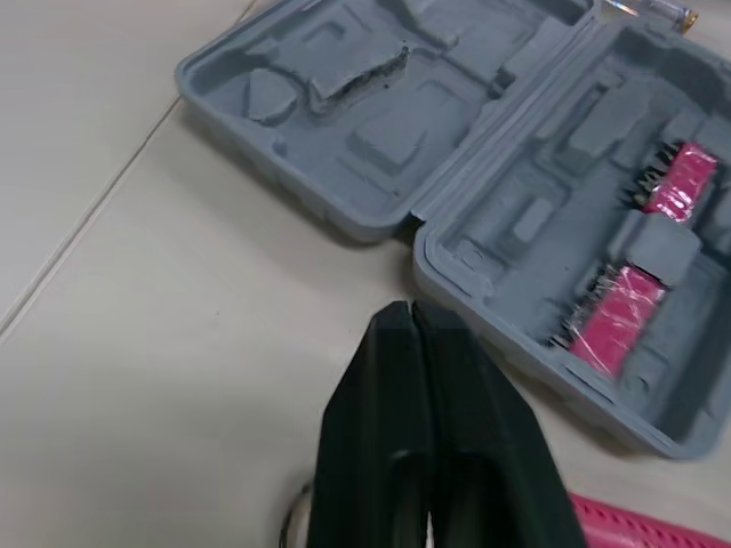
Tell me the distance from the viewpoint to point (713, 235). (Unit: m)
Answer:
About 0.201 m from the camera.
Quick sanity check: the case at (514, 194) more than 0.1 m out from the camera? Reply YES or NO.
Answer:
YES
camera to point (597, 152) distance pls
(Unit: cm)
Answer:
Point (597, 152) sits about 21.2 cm away.
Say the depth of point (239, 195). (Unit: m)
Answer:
Maybe 0.189 m.
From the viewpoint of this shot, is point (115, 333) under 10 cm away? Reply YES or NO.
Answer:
NO
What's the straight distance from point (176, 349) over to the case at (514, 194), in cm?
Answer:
Best guess: 14.9 cm.
